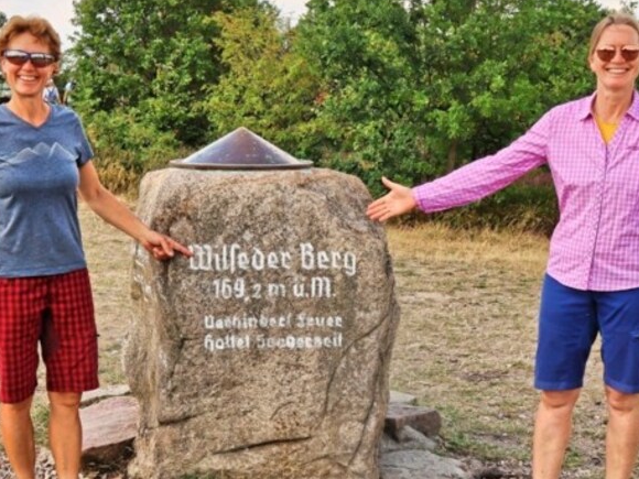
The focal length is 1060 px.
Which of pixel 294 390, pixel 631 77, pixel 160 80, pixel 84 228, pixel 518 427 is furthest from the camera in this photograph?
pixel 160 80

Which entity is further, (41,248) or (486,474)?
(486,474)

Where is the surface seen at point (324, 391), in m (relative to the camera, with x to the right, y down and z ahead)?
(0.02, 0.65, 4.53)

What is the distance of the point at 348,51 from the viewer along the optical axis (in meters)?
14.0

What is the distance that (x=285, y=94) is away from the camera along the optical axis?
16.6 meters

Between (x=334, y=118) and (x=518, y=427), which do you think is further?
(x=334, y=118)

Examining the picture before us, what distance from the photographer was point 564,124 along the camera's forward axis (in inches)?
151

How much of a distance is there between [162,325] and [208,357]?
0.79ft

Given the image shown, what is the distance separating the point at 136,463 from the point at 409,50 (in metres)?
10.2

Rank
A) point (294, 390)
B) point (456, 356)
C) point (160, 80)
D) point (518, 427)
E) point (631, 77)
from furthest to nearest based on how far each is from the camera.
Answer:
point (160, 80) > point (456, 356) > point (518, 427) > point (294, 390) > point (631, 77)

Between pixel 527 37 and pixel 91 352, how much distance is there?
10702 mm

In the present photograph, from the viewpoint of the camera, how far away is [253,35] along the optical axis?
17230mm

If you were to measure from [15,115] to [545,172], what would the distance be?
41.0ft

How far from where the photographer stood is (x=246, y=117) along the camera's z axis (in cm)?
1666

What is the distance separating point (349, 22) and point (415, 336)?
22.8 feet

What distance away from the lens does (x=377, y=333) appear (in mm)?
4539

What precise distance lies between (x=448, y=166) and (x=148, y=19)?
7.42 meters

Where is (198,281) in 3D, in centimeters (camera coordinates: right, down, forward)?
(-50, 17, 441)

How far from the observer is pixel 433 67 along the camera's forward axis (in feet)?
46.9

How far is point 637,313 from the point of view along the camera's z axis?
375 cm

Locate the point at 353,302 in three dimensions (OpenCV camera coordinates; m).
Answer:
(0.14, 0.27, 4.49)

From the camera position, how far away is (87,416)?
543 cm

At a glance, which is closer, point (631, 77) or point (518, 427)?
point (631, 77)
